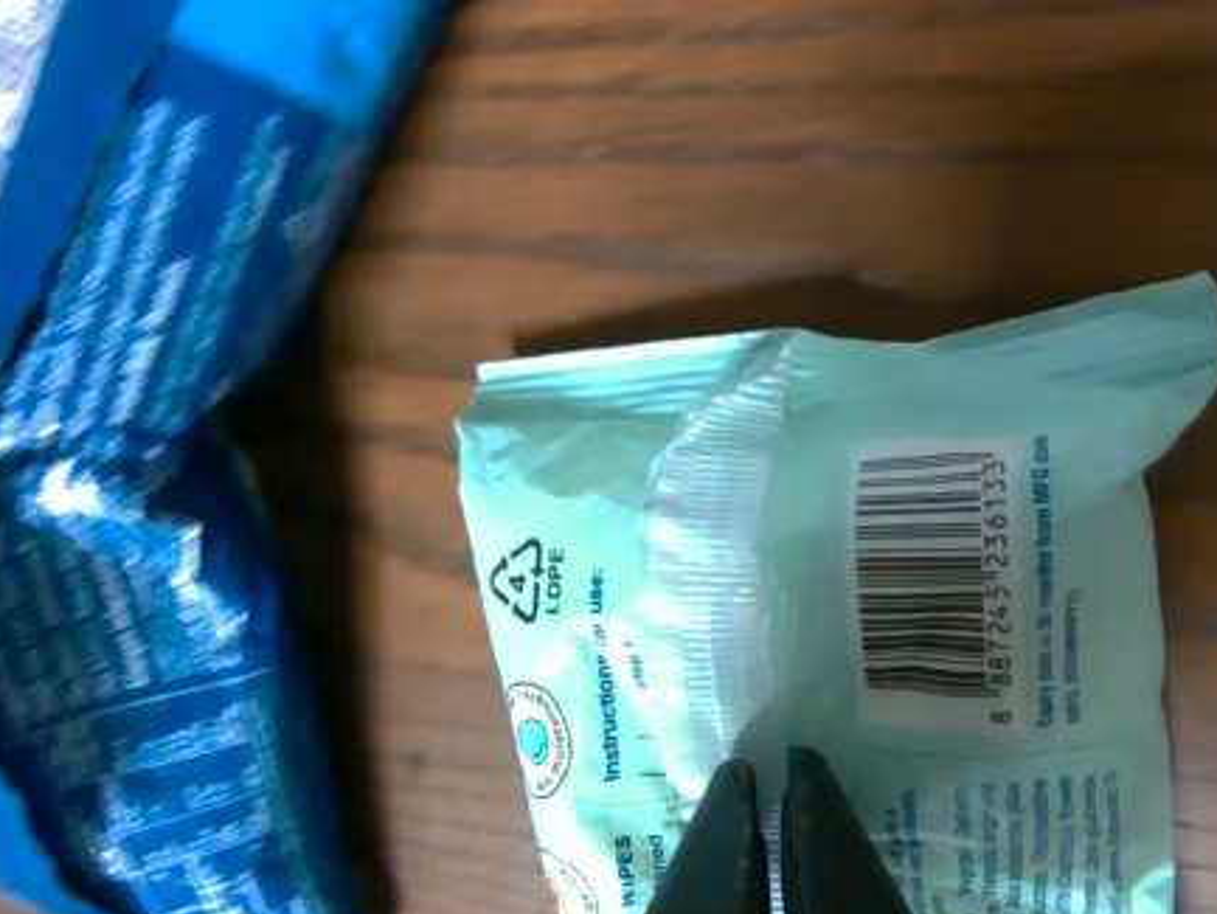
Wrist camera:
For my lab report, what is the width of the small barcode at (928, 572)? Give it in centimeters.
1.6 cm
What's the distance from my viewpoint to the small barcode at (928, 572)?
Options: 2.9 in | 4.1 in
4.1 in
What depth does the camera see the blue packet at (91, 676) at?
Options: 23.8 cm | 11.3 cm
11.3 cm
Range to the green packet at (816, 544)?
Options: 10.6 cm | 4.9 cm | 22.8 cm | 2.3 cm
10.6 cm
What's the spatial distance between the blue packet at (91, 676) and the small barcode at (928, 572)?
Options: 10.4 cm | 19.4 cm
10.4 cm
